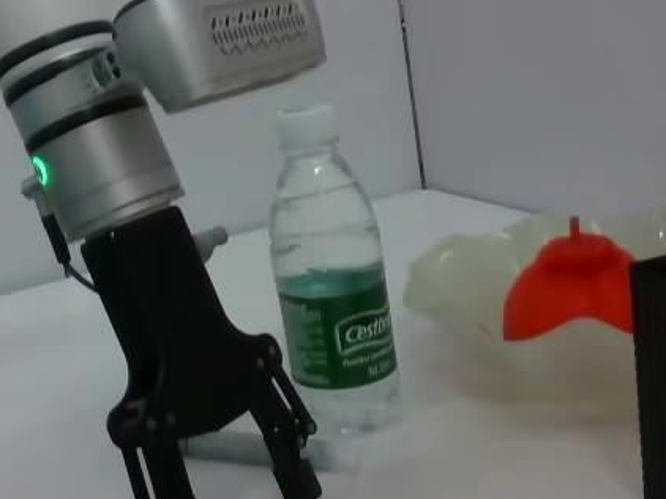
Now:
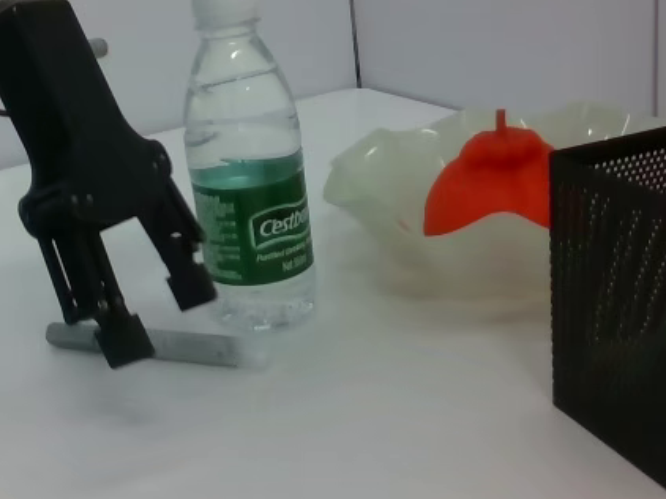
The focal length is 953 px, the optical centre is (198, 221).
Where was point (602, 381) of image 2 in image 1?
out of view
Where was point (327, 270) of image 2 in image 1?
[411, 370]
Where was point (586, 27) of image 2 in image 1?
[651, 130]
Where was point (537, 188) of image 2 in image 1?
[617, 294]
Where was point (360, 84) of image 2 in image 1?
[425, 183]
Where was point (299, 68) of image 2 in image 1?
[365, 171]
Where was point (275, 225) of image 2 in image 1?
[360, 331]
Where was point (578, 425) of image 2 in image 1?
out of view
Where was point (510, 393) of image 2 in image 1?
[602, 497]
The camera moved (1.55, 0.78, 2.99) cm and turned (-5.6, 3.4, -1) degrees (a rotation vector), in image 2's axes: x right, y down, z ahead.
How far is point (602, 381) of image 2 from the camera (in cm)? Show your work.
Match in image 1: out of view, so can't triangulate
Depth by eye ≈ 36.1 cm
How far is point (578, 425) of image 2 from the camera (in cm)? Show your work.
Match in image 1: out of view, so can't triangulate
Depth by eye ≈ 38.3 cm
